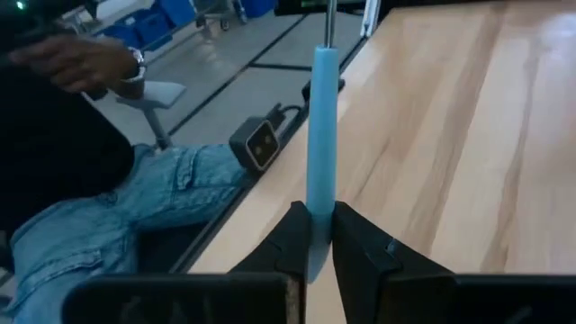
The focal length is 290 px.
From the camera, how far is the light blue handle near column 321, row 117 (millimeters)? 95 millimeters or so.
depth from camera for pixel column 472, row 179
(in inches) It's roughly 9.9 inches from the lens.
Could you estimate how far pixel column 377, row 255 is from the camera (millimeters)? Approximately 66 millimeters.
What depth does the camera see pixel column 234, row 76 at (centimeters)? Around 227.9 centimeters.
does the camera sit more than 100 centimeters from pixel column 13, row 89 nope
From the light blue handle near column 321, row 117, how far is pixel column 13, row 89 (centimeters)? That's roughly 58.1 centimeters.
